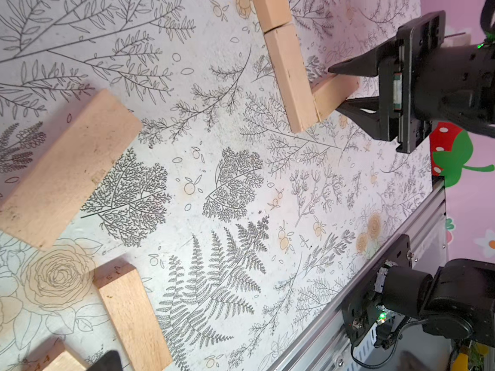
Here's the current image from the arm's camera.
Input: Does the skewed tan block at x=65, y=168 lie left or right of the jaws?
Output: left
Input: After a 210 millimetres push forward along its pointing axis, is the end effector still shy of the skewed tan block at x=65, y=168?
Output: no
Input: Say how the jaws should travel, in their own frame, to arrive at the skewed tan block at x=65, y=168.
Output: left: 109 millimetres / up: 30 millimetres / forward: 89 millimetres
